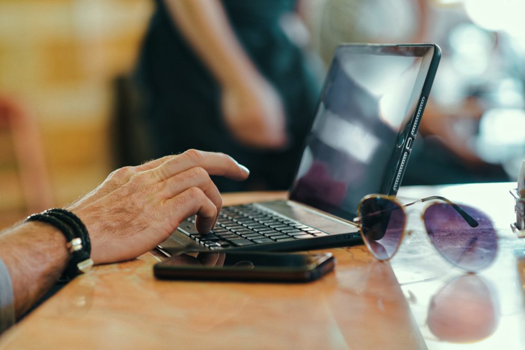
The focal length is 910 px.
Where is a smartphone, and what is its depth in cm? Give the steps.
Location: (244, 266)
Edges: (153, 266), (334, 265)
Size in pixels = √((334 − 153)² + (266 − 265)²) = 181 px
Physical size ≈ 12.9 cm
Depth = focal length × physical size / size in pixels = 910 × 12.9 / 181 = 64.9 cm
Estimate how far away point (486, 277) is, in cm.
64.7
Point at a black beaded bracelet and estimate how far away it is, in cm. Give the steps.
Location: (71, 237)
Edges: (52, 209), (87, 270)
Size in pixels = √((87 − 52)² + (270 − 209)²) = 70 px
Physical size ≈ 5.4 cm
Depth = focal length × physical size / size in pixels = 910 × 5.4 / 70 = 70.2 cm
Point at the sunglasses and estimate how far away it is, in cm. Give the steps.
Location: (440, 227)
Edges: (356, 217), (497, 242)
Size in pixels = √((497 − 356)² + (242 − 217)²) = 143 px
Physical size ≈ 11.2 cm
Depth = focal length × physical size / size in pixels = 910 × 11.2 / 143 = 71.3 cm
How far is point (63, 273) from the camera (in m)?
0.692
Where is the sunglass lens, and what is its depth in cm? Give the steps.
Location: (461, 236)
Edges: (426, 210), (493, 259)
Size in pixels = √((493 − 426)² + (259 − 210)²) = 83 px
Physical size ≈ 6.6 cm
Depth = focal length × physical size / size in pixels = 910 × 6.6 / 83 = 72.4 cm
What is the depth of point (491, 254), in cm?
68.6
